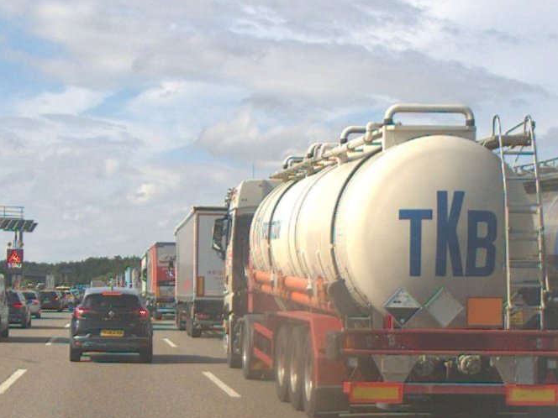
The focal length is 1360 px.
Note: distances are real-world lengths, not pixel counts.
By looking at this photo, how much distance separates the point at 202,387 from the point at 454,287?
7.58 meters

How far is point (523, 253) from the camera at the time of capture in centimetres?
1508

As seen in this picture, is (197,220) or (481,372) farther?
(197,220)

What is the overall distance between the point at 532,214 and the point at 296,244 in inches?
204

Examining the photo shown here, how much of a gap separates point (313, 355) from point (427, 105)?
3.17m

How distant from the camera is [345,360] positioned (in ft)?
51.8

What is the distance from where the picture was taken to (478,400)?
17.2m

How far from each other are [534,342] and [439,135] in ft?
8.38

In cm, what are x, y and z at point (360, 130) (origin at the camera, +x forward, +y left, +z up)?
(1873, -109, 101)

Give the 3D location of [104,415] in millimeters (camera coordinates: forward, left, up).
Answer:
(16430, 2133, -2405)

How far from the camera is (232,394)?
19.7m

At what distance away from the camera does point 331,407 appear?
15.4m

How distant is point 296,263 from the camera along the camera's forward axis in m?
19.7

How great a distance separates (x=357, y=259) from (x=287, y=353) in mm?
4564

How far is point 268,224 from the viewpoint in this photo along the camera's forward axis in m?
23.2

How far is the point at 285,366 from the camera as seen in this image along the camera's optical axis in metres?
19.4

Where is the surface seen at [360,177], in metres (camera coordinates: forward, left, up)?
(15.62, -0.92, 0.34)

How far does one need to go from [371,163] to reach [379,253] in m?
1.48

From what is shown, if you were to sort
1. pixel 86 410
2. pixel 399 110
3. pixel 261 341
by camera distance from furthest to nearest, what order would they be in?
pixel 261 341 → pixel 86 410 → pixel 399 110

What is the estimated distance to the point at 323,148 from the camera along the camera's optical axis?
779 inches

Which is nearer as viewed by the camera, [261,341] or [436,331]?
[436,331]

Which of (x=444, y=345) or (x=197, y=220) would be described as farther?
(x=197, y=220)

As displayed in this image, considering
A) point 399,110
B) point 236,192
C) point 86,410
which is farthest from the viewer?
point 236,192
